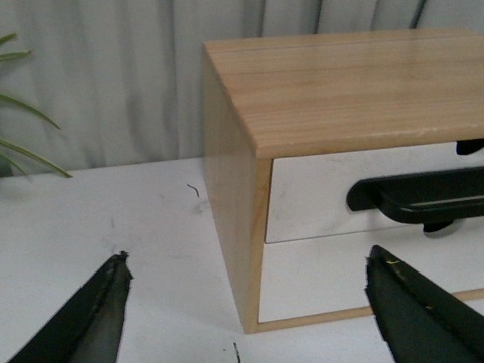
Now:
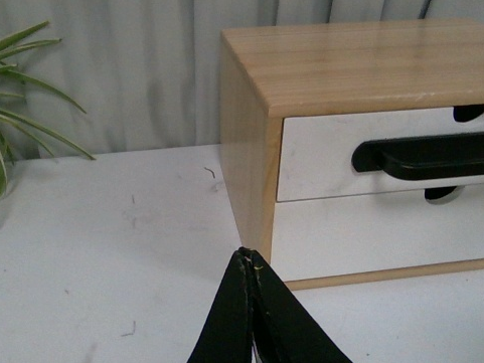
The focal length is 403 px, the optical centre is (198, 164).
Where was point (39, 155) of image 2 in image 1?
[12, 172]
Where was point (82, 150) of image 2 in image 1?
[57, 167]
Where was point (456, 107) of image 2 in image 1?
[459, 141]
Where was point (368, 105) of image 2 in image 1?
[365, 142]
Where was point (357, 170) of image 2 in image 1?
[352, 209]
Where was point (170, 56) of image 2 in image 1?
[150, 68]
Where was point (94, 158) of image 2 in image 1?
[70, 175]
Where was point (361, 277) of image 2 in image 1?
[355, 311]
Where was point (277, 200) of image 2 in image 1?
[265, 242]
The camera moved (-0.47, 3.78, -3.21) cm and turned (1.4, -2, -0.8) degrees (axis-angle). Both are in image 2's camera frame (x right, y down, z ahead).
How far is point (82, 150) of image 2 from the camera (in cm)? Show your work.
Same point in image 1: (57, 167)
Lens distortion: small
Corrected for the turn = (57, 167) rotated by (-1.4, 2, 0.8) degrees = (72, 175)
Disparity in y = 175 - 150 = 25 px
Pixels from centre = 175 - 164 = 11 px
Depth = (focal length * move down - pixels from centre * move ahead) / disparity = (403 * 3.78 - 11 * (-3.21)) / 25 = (1523.34 - (-35.31)) / 25 = 1558.65 / 25 = 62.3 cm
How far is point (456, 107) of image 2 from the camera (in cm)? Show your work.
Same point in image 1: (459, 141)
Lens distortion: small
Corrected for the turn = (459, 141) rotated by (-1.4, 2, 0.8) degrees = (479, 154)
Disparity in y = 154 - 107 = 47 px
Pixels from centre = 154 - 164 = -10 px
Depth = (focal length * move down - pixels from centre * move ahead) / disparity = (403 * 3.78 - (-10) * (-3.21)) / 47 = (1523.34 - 32.1) / 47 = 1491.24 / 47 = 31.7 cm
